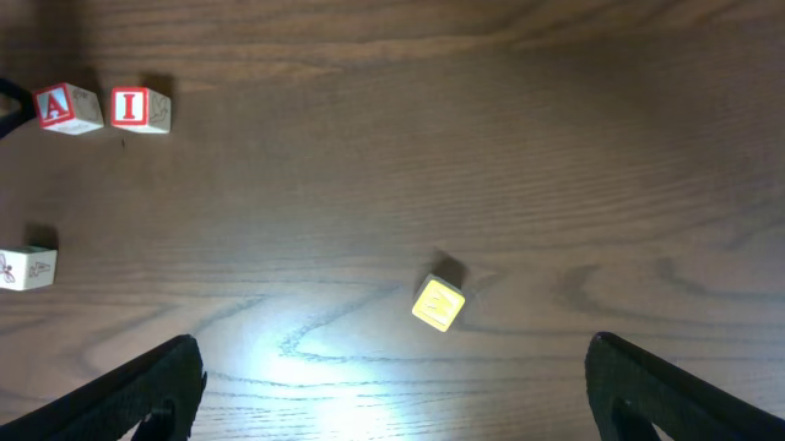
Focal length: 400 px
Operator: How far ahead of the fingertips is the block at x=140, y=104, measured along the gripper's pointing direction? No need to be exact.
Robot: The block at x=140, y=104 is 24 cm ahead.
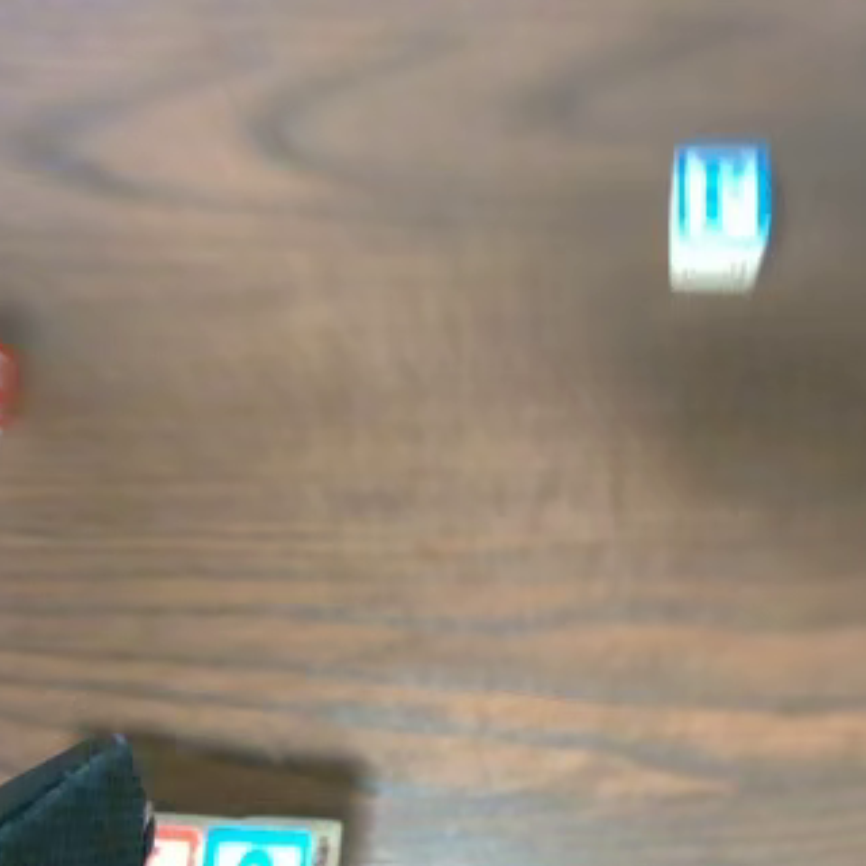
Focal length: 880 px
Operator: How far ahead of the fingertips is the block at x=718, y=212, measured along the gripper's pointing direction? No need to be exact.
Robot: The block at x=718, y=212 is 22 cm ahead.
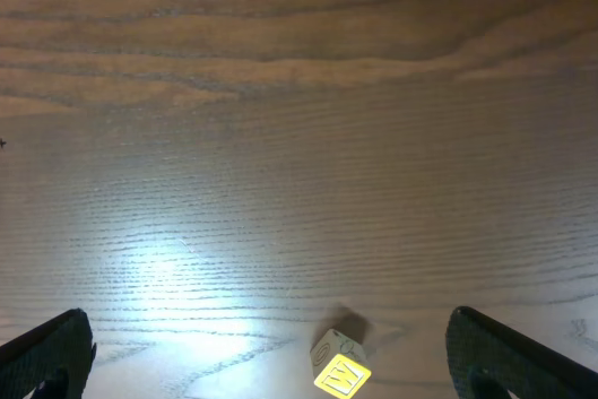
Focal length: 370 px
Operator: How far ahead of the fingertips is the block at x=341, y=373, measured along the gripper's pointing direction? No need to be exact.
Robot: The block at x=341, y=373 is 11 cm ahead.
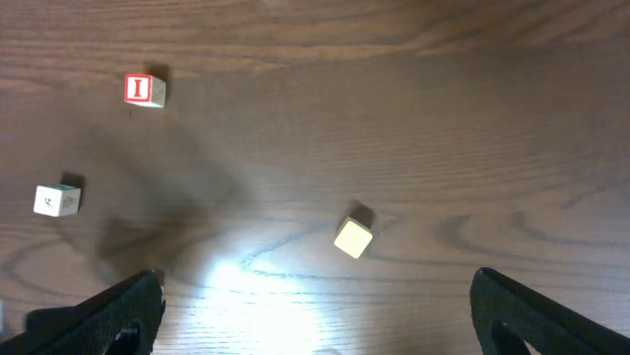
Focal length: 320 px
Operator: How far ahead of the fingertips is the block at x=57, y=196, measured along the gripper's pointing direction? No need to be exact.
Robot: The block at x=57, y=196 is 24 cm ahead.
